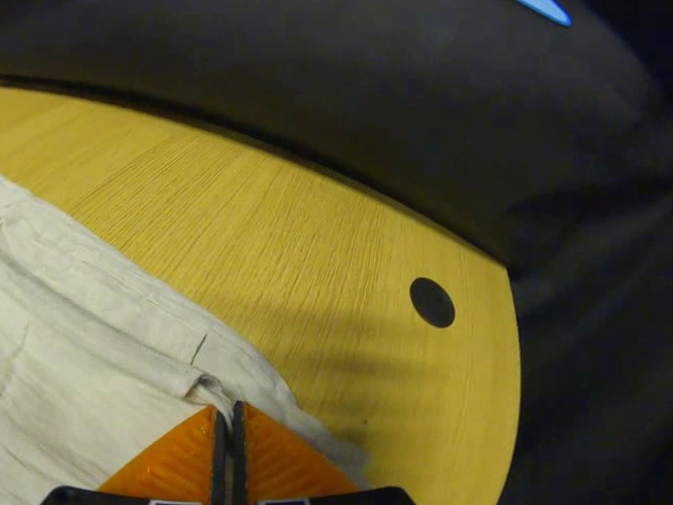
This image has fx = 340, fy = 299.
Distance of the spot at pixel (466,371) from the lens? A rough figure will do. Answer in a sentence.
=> Relative to the camera, the spot at pixel (466,371) sits at a depth of 26 centimetres.
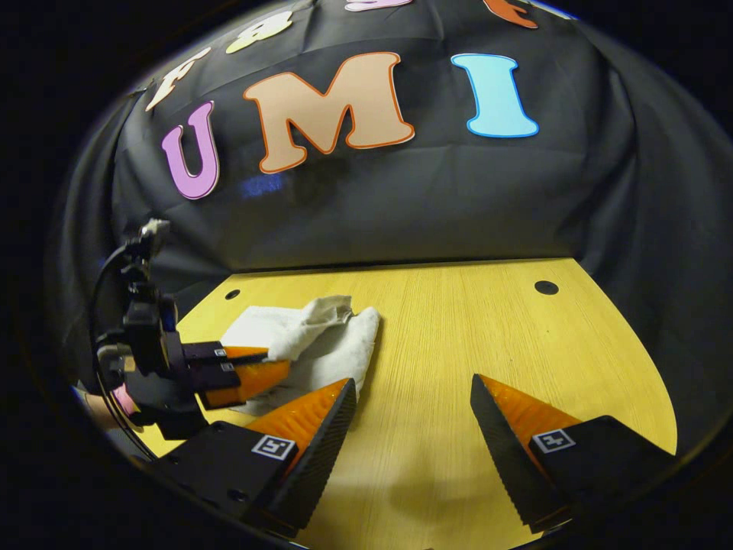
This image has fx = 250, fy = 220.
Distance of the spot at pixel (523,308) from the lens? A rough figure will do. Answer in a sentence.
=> Relative to the camera, the spot at pixel (523,308) sits at a depth of 44 centimetres.
